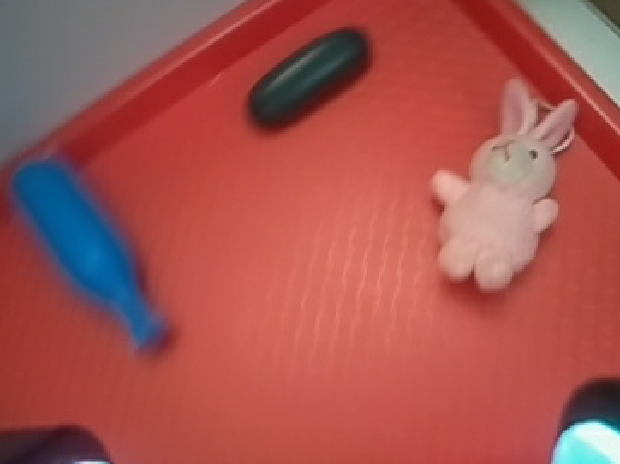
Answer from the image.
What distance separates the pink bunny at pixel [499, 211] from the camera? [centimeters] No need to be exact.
around 24 cm
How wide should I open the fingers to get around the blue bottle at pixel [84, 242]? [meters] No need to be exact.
around 0.03 m
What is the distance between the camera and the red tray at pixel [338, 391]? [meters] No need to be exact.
around 0.26 m
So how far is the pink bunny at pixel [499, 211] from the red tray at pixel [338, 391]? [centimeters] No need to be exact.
around 11 cm
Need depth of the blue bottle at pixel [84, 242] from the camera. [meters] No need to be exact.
around 0.26 m
